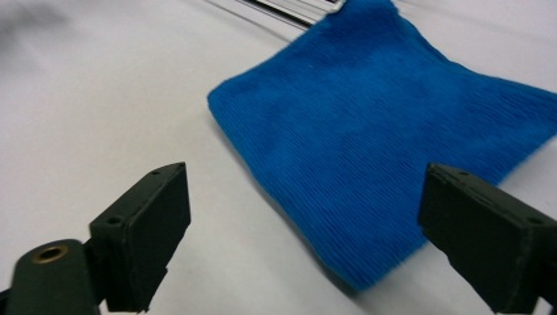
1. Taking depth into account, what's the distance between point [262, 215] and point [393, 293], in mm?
74 mm
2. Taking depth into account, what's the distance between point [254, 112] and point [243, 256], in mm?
87 mm
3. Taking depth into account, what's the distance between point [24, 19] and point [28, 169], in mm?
259 mm
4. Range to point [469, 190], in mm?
75 mm
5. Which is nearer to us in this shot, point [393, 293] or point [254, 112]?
point [393, 293]
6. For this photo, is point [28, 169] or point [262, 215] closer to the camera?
point [262, 215]
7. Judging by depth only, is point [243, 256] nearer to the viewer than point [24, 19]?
yes
